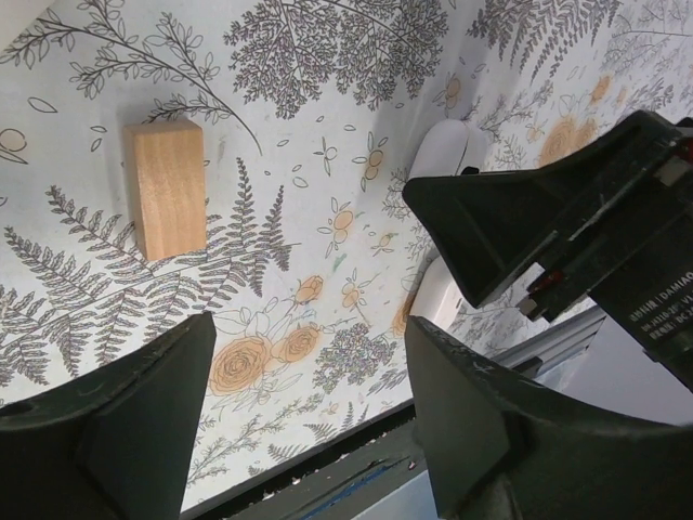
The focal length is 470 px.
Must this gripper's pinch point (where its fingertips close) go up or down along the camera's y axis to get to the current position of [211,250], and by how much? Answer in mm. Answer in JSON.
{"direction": "up", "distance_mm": 24}

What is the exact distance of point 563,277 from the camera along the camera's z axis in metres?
0.211

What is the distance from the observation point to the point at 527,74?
0.300 m

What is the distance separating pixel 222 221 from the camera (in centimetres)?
20.3

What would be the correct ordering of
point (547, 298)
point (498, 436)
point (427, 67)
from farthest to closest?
1. point (427, 67)
2. point (547, 298)
3. point (498, 436)

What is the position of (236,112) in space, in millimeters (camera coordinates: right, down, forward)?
(-44, -59, 182)

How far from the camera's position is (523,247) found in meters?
0.211

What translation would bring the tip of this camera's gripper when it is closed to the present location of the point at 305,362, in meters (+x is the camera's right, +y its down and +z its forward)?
(-0.014, 0.045, 0.148)

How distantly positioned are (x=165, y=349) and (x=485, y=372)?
7.1 cm

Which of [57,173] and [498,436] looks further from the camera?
[57,173]

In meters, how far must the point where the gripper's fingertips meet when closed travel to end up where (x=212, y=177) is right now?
0.080

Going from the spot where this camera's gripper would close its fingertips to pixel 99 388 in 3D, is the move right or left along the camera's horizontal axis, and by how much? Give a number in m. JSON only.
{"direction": "left", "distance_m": 0.033}

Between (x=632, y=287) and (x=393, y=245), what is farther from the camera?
(x=393, y=245)

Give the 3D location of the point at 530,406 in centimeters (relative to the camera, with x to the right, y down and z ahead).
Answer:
(3.0, 2.4, 7.9)

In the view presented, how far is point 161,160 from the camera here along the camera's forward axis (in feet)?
0.519

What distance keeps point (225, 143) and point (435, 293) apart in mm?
192

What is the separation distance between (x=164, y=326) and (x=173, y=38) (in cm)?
12.2

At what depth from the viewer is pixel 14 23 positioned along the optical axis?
0.123 m

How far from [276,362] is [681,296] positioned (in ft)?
0.652

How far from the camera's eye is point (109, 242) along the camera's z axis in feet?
0.566

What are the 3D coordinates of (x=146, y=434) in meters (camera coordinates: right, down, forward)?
(-0.039, 0.034, 0.088)

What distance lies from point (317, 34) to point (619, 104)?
0.331 m

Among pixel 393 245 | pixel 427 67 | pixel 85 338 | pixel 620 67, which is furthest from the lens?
pixel 620 67

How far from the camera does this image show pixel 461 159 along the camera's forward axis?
0.278 meters

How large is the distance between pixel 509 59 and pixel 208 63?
0.191 m

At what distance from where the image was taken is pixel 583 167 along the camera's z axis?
0.187 metres

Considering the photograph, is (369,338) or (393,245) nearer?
(393,245)
